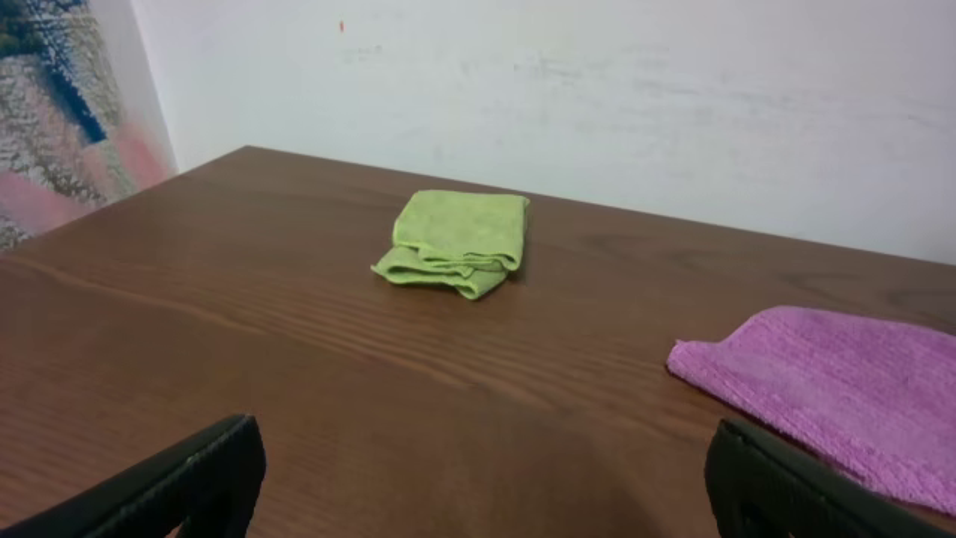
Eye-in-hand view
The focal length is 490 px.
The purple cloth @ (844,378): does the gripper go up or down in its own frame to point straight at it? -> Down.
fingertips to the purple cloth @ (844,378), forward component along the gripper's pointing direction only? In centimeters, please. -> 21.8 centimetres.
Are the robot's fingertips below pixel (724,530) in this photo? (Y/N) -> N.
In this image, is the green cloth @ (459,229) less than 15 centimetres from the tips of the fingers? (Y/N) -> N.
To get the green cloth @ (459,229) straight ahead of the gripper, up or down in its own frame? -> Down.
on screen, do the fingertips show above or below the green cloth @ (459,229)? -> Below.
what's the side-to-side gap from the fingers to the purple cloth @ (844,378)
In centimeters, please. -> Right 27.2 centimetres.
